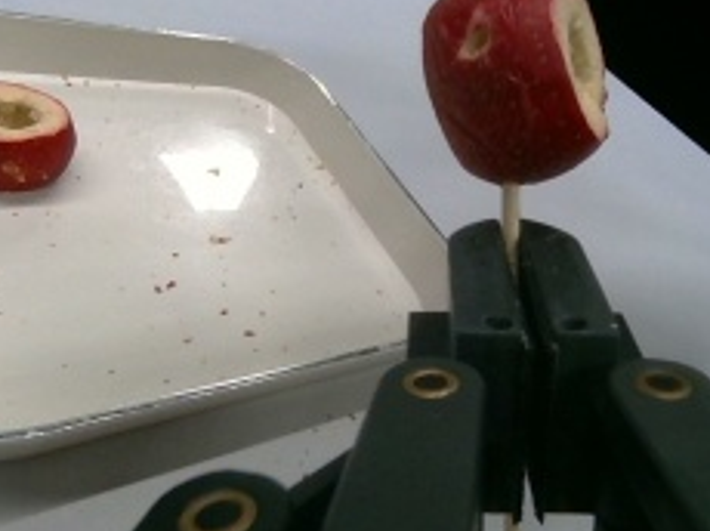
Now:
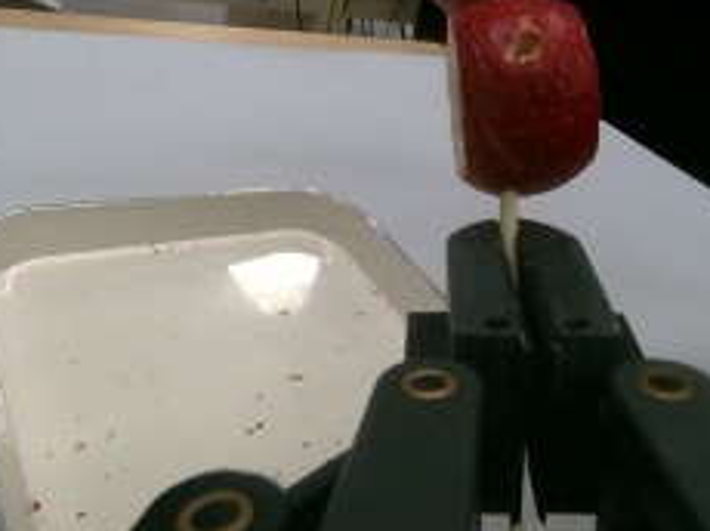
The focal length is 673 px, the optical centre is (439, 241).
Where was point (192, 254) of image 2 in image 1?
[112, 95]
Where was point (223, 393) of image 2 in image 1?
[132, 246]
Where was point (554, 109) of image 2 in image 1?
moved
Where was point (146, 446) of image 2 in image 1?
[30, 290]
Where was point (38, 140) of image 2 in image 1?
out of view
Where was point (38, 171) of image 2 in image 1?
out of view
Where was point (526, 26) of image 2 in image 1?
moved
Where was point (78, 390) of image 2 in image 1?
out of view
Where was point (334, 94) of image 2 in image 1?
out of view
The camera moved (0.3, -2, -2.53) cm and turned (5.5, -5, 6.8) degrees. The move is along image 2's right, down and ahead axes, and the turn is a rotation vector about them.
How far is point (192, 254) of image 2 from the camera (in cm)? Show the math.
Match in image 1: (112, 95)
Lens distortion: small
Without the rotation = (112, 95) rotated by (-5.5, 5, -6.8) degrees = (175, 200)
Shift in y = 200 - 254 = -54 px
Pixels from centre = 200 - 241 = -41 px
Depth = (focal length * move down - pixels from centre * move ahead) / shift = (673 * (-2) - (-41) * (-2.53)) / (-54) = (-1346 - 103.73) / (-54) = -1449.73 / (-54) = 26.8 cm
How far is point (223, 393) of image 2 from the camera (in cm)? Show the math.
Match in image 1: (132, 246)
Lens distortion: small
Without the rotation = (132, 246) rotated by (-5.5, 5, -6.8) degrees = (205, 341)
Shift in y = 341 - 393 = -52 px
Pixels from centre = 341 - 241 = 100 px
Depth = (focal length * move down - pixels from centre * move ahead) / shift = (673 * (-2) - 100 * (-2.53)) / (-52) = (-1346 - (-253)) / (-52) = -1093 / (-52) = 21.0 cm
